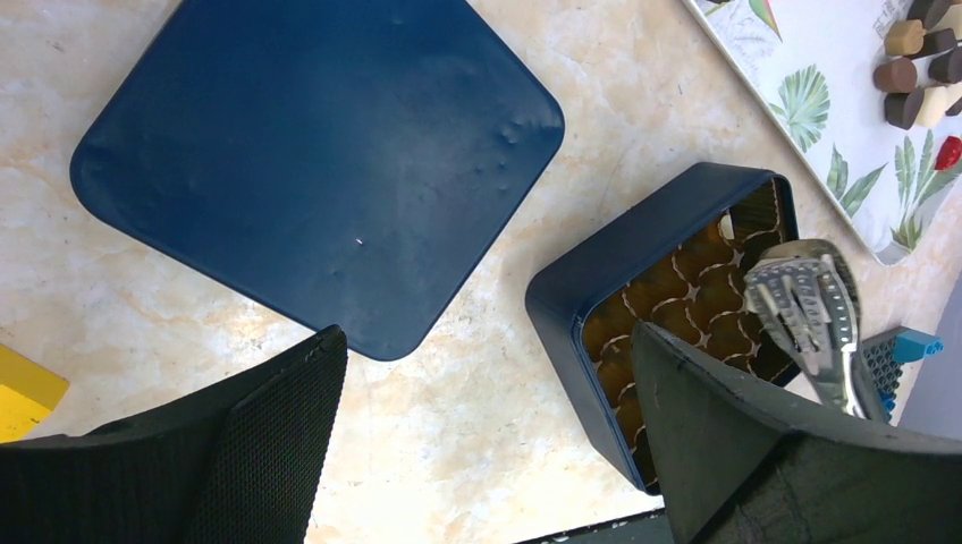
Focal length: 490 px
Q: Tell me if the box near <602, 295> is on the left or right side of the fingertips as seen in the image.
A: right
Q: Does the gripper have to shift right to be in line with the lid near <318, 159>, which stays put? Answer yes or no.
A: no
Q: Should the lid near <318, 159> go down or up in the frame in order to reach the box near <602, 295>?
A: down
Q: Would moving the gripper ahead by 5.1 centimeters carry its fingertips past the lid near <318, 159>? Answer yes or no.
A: no
